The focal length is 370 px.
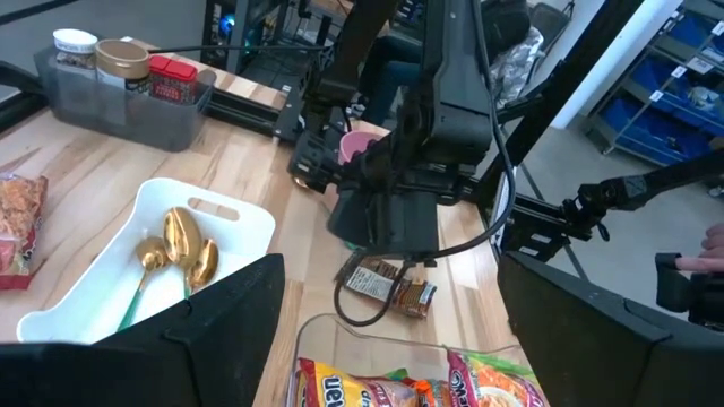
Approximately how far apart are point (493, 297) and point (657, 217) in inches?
156.99

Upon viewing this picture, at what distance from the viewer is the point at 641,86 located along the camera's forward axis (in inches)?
163.19

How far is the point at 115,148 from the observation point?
19.74 inches

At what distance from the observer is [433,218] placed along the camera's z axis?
0.33m

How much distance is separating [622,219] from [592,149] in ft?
5.14

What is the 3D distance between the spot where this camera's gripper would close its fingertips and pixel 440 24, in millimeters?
277

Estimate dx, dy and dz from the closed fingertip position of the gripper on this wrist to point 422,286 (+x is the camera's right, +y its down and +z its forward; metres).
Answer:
(0.064, 0.083, 0.359)

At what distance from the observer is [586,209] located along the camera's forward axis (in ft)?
2.54

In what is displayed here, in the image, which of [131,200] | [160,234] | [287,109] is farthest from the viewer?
[287,109]

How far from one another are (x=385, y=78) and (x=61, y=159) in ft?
7.42

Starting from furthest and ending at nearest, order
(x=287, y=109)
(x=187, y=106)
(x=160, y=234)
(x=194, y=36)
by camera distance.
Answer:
(x=194, y=36)
(x=287, y=109)
(x=187, y=106)
(x=160, y=234)

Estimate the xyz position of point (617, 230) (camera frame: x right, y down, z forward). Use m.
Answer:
(2.100, 0.191, 3.012)

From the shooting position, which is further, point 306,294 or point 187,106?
point 187,106

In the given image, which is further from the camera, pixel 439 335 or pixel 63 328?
pixel 439 335

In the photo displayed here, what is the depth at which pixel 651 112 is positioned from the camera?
4087mm

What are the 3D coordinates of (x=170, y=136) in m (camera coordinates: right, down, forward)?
(-0.277, -0.101, 0.519)

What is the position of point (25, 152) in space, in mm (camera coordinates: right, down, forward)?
(-414, -67, 442)

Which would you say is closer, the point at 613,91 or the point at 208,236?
the point at 208,236

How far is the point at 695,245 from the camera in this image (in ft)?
10.94

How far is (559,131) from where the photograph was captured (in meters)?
4.53

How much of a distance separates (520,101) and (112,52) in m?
0.62

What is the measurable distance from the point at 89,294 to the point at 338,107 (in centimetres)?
46.4

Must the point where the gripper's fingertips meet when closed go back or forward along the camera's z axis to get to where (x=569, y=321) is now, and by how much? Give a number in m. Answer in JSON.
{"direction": "back", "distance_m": 0.033}

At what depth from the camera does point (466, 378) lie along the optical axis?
0.29 m

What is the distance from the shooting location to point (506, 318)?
0.54 metres

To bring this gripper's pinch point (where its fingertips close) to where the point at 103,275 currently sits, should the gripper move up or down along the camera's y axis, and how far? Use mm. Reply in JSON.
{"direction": "down", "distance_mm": 43}

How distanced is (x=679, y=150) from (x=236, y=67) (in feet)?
16.02
